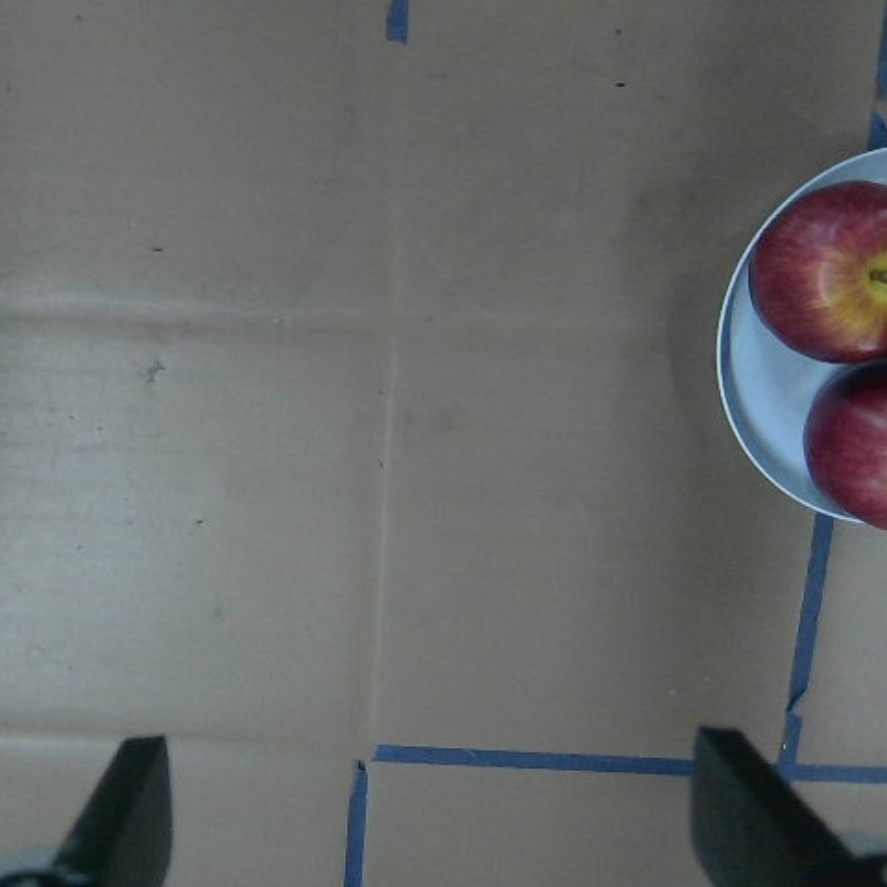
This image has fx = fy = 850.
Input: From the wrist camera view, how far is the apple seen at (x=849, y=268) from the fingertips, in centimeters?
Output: My estimate: 30.1 centimeters.
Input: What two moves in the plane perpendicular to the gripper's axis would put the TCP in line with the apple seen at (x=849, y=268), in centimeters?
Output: It's 19.0 centimeters to the right and 11.3 centimeters up.
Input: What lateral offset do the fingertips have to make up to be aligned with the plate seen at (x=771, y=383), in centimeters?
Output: Looks like 19.2 centimeters to the right.
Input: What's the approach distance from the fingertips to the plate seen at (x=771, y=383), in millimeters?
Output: It's 274 millimeters.
